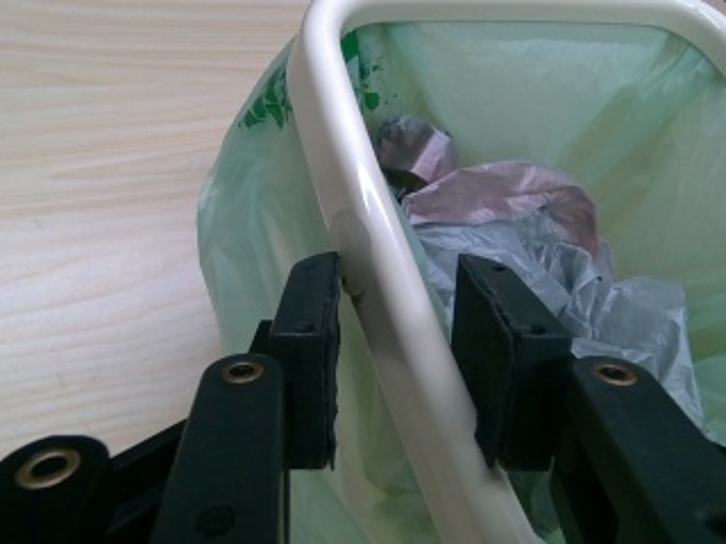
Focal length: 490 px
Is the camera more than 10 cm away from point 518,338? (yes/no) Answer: no
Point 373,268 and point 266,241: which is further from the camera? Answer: point 266,241
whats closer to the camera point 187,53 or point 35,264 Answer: point 35,264
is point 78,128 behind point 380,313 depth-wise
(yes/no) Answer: yes
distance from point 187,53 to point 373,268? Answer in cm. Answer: approx. 27.5 cm
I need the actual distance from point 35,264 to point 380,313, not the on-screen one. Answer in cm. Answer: approx. 20.8 cm
